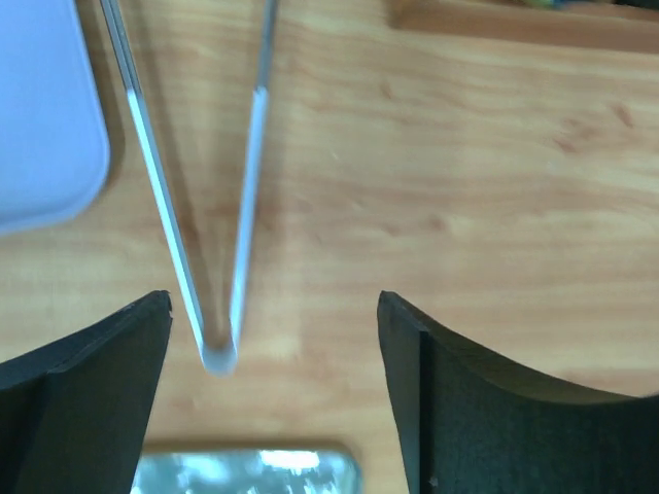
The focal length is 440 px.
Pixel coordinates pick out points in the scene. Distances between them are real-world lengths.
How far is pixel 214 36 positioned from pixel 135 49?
1.56 inches

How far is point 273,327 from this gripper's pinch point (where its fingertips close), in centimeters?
11.3

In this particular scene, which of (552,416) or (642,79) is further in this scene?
(642,79)

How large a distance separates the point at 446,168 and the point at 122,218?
0.607 feet

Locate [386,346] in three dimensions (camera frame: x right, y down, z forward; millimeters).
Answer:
(17, 31, 141)

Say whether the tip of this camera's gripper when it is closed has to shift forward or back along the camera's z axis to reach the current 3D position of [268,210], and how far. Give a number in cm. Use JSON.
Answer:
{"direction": "forward", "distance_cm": 9.4}

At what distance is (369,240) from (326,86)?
0.293 ft

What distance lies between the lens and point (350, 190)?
25.4 cm

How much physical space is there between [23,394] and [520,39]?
0.285 metres

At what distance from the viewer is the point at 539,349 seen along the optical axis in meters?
0.313

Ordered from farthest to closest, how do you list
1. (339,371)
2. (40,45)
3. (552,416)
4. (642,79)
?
(642,79) → (339,371) → (40,45) → (552,416)

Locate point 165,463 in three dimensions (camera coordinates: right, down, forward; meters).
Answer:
(-0.097, 0.127, 0.252)

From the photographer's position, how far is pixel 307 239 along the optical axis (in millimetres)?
252

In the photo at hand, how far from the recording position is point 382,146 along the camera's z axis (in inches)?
10.01

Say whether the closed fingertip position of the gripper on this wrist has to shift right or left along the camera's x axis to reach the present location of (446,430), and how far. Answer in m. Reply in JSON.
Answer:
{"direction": "right", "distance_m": 0.042}

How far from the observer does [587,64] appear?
28.1cm

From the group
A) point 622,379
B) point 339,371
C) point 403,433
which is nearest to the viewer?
point 403,433

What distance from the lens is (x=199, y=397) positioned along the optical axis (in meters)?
0.251

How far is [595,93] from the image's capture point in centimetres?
28.7

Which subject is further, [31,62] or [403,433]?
[31,62]

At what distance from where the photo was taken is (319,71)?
236 mm

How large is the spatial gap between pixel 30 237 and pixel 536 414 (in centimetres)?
23.5

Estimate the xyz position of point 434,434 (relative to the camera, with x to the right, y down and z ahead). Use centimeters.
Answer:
(2.2, 3.9, 9.5)

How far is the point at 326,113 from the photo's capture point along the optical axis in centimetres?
24.2

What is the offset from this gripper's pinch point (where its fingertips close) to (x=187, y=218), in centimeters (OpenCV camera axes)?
(-5.6, -3.4, 8.3)

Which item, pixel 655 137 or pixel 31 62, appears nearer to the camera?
pixel 31 62

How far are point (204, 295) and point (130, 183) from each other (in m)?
0.072
